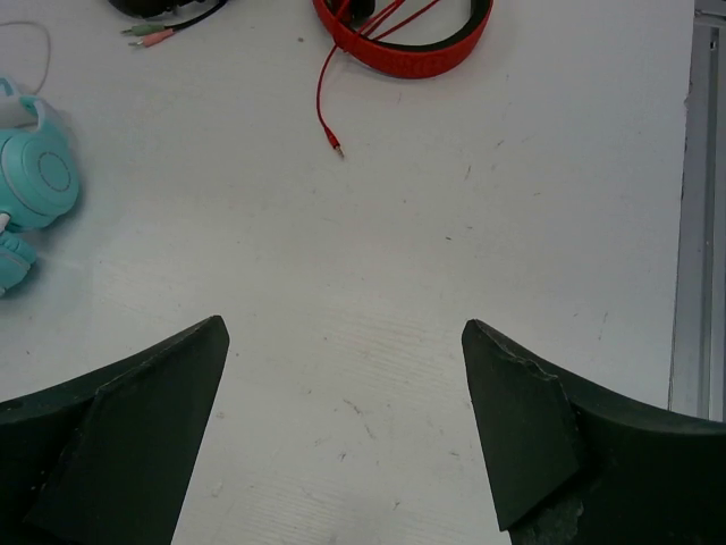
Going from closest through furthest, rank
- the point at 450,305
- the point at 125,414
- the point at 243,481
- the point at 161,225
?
the point at 125,414, the point at 243,481, the point at 450,305, the point at 161,225

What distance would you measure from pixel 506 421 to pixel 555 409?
0.096 feet

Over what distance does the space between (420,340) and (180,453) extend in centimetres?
26.2

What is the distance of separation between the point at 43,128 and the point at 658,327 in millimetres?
537

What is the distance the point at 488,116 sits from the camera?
0.423 meters

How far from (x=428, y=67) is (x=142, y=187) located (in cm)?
29.4

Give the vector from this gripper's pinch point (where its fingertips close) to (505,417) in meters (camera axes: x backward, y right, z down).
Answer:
(0.042, 0.041, 0.017)

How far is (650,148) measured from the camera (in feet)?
1.331

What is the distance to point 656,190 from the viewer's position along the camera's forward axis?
39.2 cm

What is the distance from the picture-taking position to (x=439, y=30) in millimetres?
456

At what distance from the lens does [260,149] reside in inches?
16.58

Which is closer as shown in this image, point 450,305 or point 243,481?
point 243,481

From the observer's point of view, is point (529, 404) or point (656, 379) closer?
point (529, 404)

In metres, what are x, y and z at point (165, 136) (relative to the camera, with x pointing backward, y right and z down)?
(-0.430, -0.193, -0.139)

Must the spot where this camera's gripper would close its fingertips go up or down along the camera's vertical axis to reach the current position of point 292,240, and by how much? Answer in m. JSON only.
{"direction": "up", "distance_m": 0.051}

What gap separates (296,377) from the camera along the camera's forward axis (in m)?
0.352

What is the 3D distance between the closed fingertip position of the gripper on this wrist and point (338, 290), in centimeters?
22.5

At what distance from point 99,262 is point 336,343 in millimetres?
224

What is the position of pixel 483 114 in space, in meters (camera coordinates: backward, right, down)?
(-0.425, 0.116, -0.158)

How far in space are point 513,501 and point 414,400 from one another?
0.245 metres

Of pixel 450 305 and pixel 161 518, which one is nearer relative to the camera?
pixel 161 518

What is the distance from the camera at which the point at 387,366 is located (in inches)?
13.84

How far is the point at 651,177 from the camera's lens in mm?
396

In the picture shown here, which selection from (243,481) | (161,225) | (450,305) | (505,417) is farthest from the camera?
(161,225)

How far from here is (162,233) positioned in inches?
15.63

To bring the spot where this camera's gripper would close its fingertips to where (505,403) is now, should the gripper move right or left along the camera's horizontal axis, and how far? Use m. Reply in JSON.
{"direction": "right", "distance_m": 0.041}

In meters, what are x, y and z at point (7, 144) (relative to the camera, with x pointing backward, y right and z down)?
(-0.345, -0.280, -0.106)
